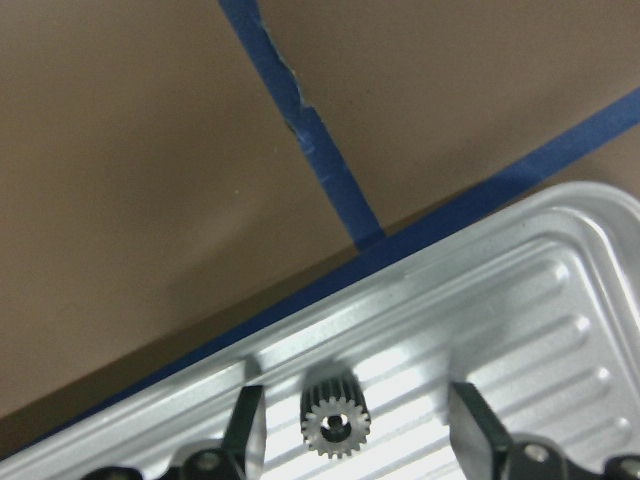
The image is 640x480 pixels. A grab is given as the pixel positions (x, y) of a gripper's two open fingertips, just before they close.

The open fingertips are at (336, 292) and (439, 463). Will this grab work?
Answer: No

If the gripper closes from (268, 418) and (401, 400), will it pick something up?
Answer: Yes

